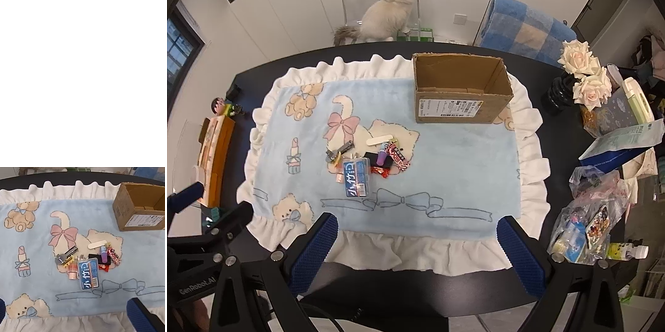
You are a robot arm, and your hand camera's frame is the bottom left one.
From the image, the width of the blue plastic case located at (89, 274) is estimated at 5.2 cm.
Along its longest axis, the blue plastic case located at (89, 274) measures 8.3 cm.
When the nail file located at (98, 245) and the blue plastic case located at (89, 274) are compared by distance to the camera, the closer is the blue plastic case.
